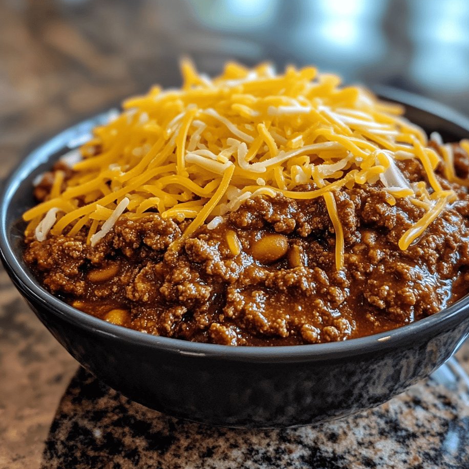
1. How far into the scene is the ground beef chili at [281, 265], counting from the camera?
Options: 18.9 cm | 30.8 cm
30.8 cm
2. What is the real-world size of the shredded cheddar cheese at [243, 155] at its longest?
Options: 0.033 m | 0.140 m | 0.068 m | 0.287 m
0.140 m
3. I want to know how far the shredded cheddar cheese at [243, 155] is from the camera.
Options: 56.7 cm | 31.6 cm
31.6 cm
